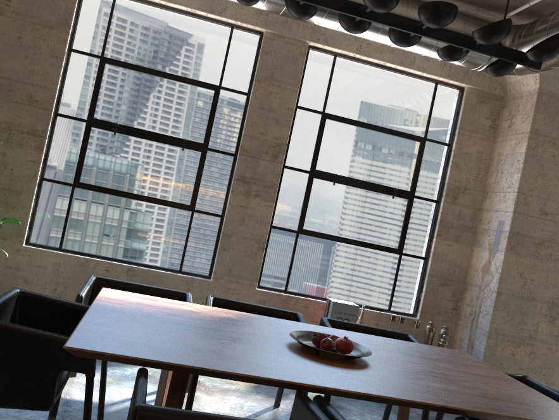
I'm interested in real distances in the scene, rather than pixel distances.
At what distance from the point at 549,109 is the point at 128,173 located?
4191 mm

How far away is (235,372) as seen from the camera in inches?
87.2

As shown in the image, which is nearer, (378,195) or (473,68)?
(473,68)

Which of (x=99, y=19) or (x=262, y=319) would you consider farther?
(x=99, y=19)

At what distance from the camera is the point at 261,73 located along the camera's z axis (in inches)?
219

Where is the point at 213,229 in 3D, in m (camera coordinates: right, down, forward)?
(-0.66, 0.19, 5.60)

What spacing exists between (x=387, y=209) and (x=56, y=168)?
3.35 metres

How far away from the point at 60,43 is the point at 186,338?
3.75 m

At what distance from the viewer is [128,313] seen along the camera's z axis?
111 inches

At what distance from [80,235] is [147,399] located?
2142 mm

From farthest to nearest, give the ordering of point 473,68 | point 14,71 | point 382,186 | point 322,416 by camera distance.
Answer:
point 382,186 → point 473,68 → point 14,71 → point 322,416

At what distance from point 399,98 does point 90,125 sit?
10.3 ft

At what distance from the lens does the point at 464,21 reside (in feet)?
17.0

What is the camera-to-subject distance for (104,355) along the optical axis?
6.91 feet

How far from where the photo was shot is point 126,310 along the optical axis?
2869 millimetres

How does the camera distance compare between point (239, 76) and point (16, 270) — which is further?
point (239, 76)

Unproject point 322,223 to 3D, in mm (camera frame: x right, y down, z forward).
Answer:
(445, 144, 5821)

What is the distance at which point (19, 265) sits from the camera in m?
5.19

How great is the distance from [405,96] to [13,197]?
13.2 ft

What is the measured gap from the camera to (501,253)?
18.3 feet

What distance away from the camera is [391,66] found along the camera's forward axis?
5.84 metres

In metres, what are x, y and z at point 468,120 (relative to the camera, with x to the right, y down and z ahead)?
(2.03, -0.96, 6.03)

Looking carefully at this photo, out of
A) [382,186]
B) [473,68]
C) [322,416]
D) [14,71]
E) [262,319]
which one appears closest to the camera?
[322,416]
